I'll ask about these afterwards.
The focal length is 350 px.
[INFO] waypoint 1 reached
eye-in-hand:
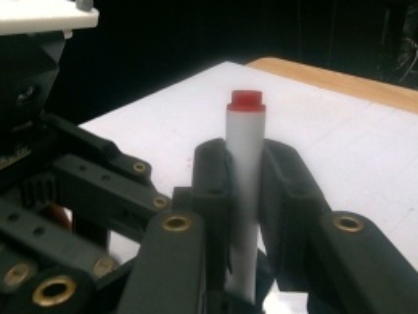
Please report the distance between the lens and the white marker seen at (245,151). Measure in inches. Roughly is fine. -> 4 inches.
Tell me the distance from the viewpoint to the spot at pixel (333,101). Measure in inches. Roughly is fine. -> 18 inches.
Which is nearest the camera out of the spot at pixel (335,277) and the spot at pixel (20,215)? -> The spot at pixel (335,277).
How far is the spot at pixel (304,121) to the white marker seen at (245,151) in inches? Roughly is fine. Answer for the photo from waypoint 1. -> 13 inches.
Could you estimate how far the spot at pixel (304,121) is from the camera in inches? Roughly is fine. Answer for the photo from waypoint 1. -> 16 inches.
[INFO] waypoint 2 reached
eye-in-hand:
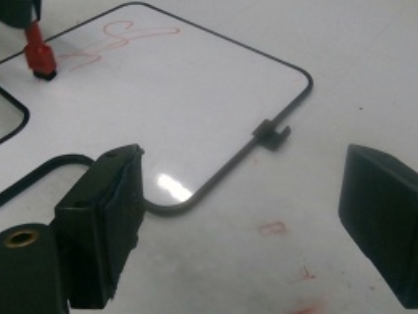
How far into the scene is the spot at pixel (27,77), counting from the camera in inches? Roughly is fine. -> 10 inches.
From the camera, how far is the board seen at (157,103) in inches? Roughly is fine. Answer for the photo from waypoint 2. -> 9 inches.
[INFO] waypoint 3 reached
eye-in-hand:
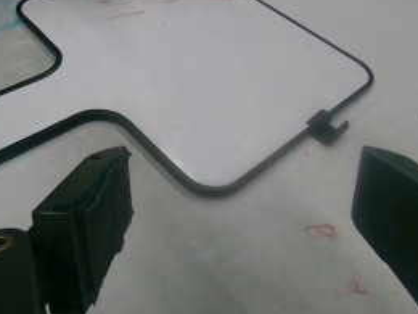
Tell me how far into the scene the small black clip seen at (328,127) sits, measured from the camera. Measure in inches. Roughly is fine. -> 8 inches.
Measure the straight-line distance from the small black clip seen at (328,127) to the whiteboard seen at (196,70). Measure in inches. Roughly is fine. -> 3 inches.
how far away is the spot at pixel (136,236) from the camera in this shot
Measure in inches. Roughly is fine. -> 6 inches.
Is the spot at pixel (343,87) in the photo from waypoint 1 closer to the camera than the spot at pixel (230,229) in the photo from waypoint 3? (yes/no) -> No.
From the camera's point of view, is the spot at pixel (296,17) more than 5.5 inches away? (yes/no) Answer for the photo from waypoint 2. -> Yes.
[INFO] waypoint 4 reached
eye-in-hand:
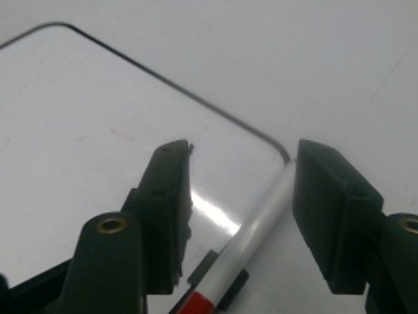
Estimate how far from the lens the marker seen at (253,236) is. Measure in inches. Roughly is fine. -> 6 inches.
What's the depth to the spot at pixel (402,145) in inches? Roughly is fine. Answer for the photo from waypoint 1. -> 14 inches.
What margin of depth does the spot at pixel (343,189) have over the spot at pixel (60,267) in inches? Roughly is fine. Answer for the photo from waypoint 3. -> 4 inches.
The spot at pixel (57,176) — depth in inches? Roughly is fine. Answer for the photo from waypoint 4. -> 7 inches.
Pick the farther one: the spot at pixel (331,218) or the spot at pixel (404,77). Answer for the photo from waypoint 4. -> The spot at pixel (404,77).
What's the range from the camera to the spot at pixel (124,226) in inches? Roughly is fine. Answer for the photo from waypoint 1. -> 5 inches.
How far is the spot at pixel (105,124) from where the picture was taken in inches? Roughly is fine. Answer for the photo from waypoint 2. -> 9 inches.
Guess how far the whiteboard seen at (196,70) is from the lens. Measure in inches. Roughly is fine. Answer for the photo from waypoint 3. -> 8 inches.
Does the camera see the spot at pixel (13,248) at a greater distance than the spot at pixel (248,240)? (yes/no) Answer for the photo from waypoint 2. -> No.
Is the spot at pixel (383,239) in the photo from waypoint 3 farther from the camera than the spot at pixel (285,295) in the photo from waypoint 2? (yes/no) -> No.
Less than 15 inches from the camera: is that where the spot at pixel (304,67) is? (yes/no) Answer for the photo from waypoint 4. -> Yes.
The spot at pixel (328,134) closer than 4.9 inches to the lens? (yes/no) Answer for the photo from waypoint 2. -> No.
